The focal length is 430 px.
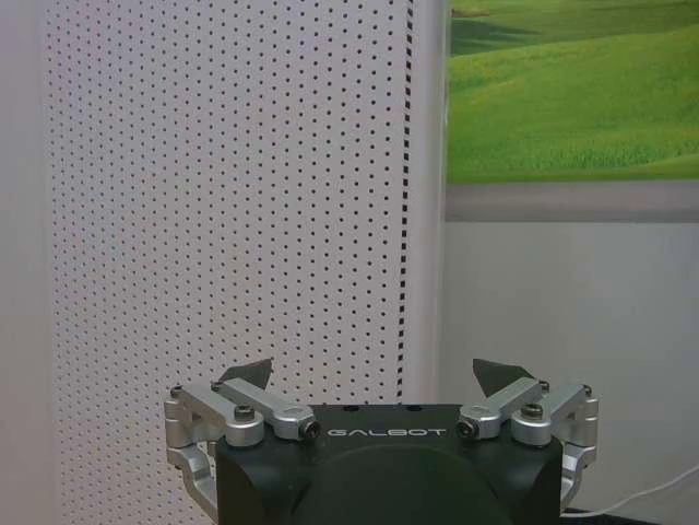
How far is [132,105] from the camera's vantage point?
55.3 centimetres

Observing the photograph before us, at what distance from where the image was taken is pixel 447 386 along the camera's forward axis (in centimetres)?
100.8

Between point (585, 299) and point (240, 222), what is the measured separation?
751 millimetres

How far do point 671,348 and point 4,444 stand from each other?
49.64 inches

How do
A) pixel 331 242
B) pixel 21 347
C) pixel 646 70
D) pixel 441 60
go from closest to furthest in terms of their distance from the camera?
pixel 331 242
pixel 441 60
pixel 21 347
pixel 646 70

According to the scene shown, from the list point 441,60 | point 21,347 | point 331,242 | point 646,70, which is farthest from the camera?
point 646,70

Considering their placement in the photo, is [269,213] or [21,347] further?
[21,347]

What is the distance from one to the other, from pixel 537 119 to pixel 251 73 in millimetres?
659

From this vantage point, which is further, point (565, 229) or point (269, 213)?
point (565, 229)

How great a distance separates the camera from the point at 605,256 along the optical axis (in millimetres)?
890

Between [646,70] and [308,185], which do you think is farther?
[646,70]

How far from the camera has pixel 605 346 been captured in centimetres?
90.3

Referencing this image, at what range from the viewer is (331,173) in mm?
487

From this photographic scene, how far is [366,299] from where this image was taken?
1.596 ft

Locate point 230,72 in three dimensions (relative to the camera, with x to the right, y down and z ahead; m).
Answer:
(-0.145, -0.237, 0.513)

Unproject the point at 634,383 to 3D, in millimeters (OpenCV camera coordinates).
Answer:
(594, 239, 893)

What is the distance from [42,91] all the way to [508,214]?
2.827 feet

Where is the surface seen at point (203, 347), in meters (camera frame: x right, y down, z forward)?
(-0.189, 0.100, 0.550)

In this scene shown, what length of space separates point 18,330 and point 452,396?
866 mm

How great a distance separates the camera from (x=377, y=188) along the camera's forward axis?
1.556ft

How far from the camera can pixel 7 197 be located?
68.4 cm

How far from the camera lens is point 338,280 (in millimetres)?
494

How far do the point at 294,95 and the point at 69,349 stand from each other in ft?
1.563
